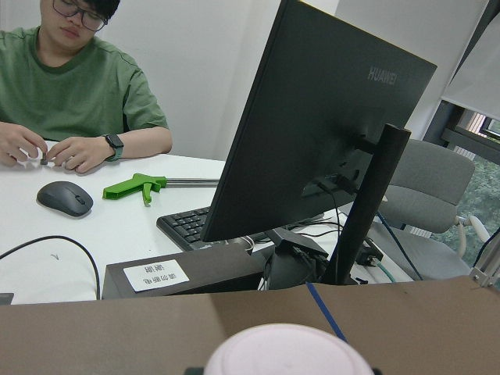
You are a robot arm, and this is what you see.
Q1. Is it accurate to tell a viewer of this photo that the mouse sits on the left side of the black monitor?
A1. yes

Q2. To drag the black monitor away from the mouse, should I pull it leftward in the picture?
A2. no

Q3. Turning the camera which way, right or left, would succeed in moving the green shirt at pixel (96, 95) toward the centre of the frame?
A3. left

